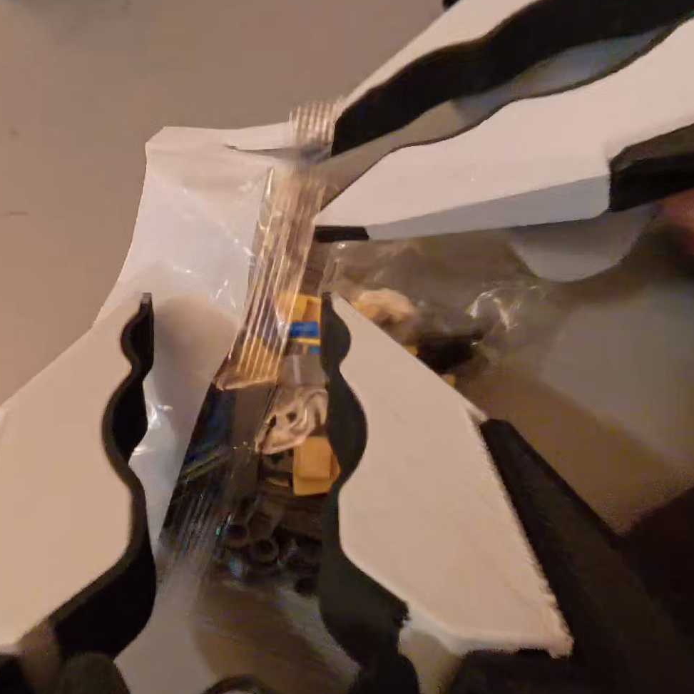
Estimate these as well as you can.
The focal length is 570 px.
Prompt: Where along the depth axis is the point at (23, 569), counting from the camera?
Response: The depth is 2.5 in.

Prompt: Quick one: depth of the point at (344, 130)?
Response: Roughly 6.3 in from the viewpoint.

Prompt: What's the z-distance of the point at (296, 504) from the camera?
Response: Looks like 5.8 in.

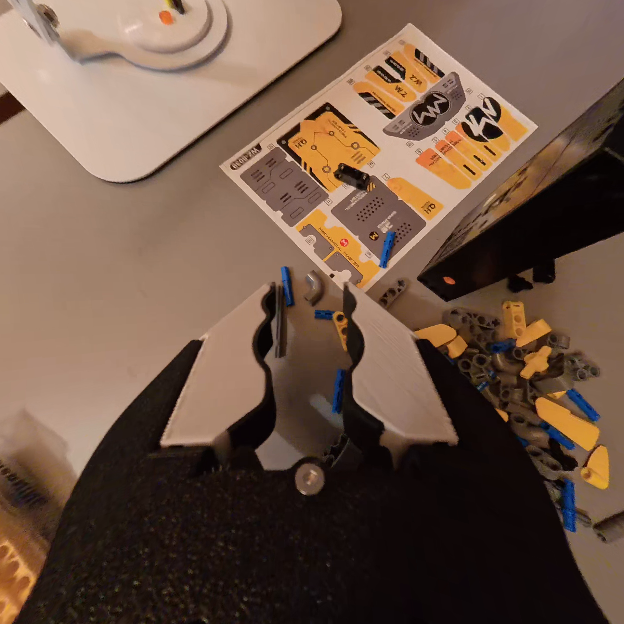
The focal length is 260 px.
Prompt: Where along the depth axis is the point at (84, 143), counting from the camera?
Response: The depth is 6.7 in.

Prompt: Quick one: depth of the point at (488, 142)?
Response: Roughly 7.4 in from the viewpoint.

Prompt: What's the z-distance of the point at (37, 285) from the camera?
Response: Looks like 6.1 in.

